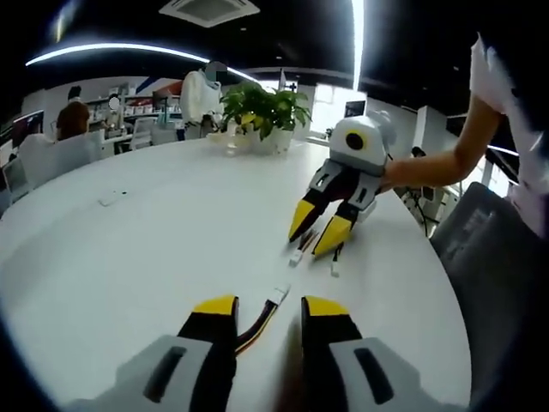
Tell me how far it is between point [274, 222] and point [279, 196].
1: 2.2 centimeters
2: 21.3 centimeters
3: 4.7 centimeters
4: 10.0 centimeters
4: 10.0 centimeters
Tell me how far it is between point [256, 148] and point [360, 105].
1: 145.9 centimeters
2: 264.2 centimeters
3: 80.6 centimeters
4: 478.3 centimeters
2: 264.2 centimeters
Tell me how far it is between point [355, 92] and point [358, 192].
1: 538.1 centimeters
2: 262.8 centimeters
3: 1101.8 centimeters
1: 538.1 centimeters
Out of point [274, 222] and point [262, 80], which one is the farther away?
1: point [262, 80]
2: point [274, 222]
1: point [262, 80]
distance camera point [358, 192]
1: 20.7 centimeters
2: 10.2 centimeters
1: 20.7 centimeters
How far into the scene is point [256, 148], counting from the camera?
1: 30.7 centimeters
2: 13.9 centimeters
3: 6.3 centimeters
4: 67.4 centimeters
4: 67.4 centimeters
